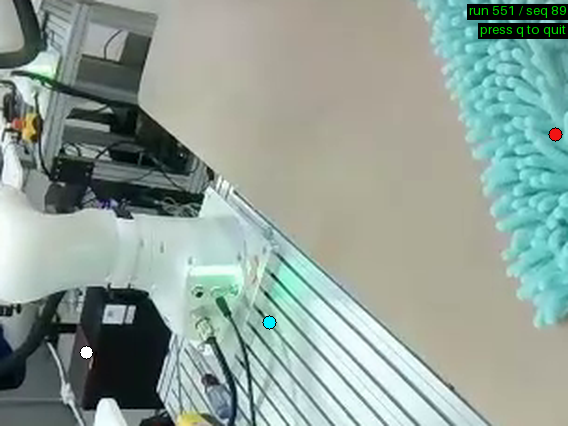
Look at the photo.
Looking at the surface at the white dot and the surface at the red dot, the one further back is the surface at the white dot.
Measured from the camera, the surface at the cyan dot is 92.0 cm away.
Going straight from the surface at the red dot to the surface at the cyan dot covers 59.8 cm.
